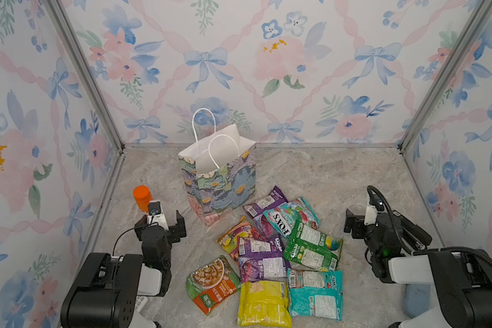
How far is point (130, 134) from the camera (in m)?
1.24
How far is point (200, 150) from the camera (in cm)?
89.3
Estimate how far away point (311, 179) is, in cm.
112.5
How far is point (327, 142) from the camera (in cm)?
126.2
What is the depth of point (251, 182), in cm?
98.9
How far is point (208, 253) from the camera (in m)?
0.94
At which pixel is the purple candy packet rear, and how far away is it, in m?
(276, 198), 1.031 m
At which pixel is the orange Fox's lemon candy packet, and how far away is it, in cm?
(229, 240), 92.9 cm
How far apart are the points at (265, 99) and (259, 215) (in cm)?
43.2
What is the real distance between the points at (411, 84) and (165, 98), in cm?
88.4
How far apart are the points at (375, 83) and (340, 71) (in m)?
0.14
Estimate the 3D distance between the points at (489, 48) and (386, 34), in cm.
27.9
